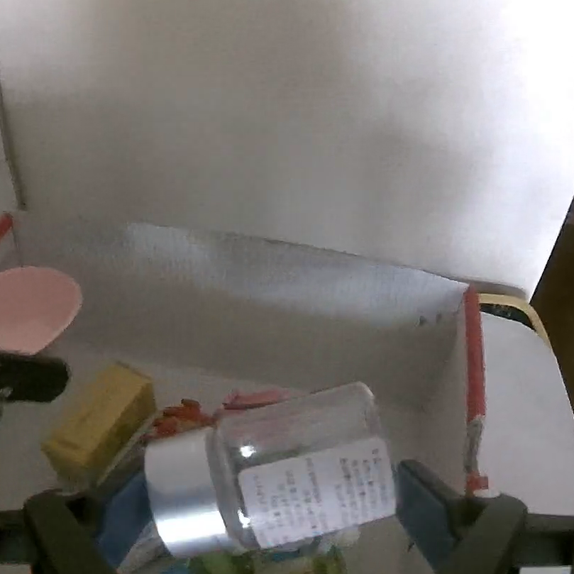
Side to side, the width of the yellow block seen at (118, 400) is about 3.6 centimetres.
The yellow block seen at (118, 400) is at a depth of 27.7 centimetres.
